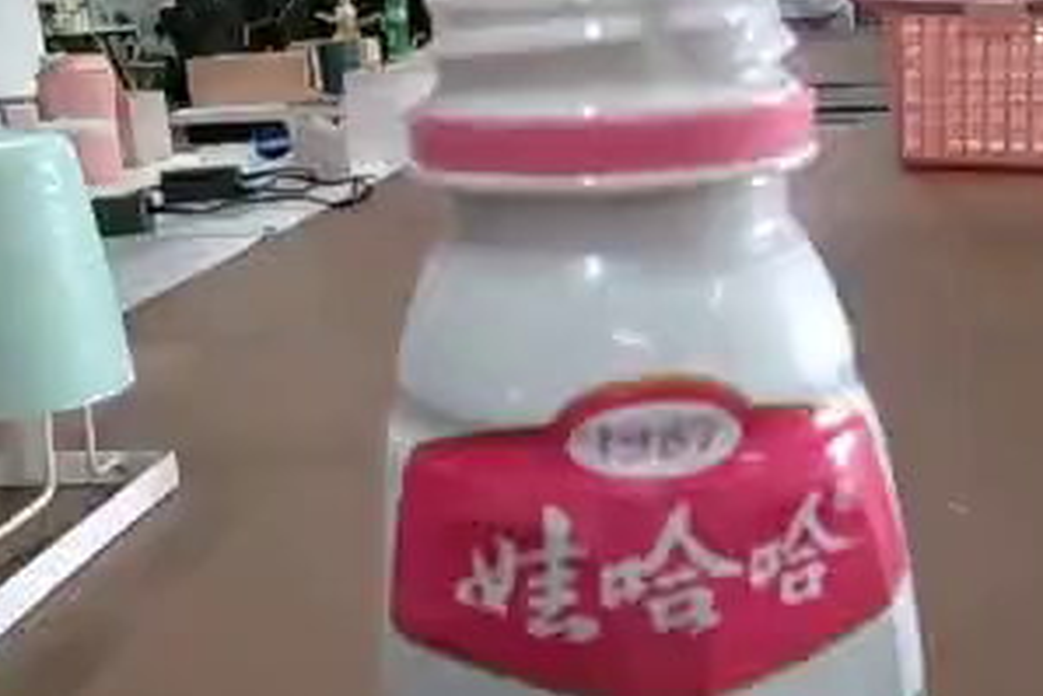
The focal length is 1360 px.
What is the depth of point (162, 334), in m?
0.853
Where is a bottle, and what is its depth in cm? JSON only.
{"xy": [649, 620], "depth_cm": 12.3}
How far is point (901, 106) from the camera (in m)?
1.420
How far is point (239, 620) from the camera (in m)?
0.452
